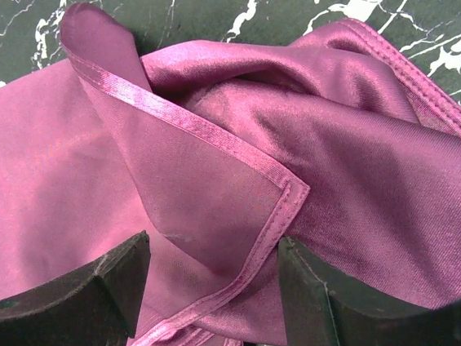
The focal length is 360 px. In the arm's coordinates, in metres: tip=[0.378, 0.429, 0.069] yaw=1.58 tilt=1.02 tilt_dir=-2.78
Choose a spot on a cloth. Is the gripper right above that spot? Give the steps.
Cloth: at (224, 146)
Spot straight below the gripper: (210, 241)
Error right in the image: about 0.015 m
Error up in the image: about 0.037 m
Image right, in the arm's axes = (cos(yaw), sin(yaw)) = (cos(1.58), sin(1.58)) = (-0.009, 1.000)
Image up, in the arm's axes = (-sin(yaw), cos(yaw)) = (-1.000, -0.009)
Move = error right * image right + error up * image up = 0.015 * (-0.009, 1.000) + 0.037 * (-1.000, -0.009) = (-0.037, 0.015) m
New position = tip + move = (0.378, 0.429) + (-0.037, 0.015) = (0.341, 0.444) m
Distance to move = sqrt((-0.037)^2 + 0.015^2) = 0.040 m
Lined up (within 0.02 m)? 0.040 >= 0.02, so no
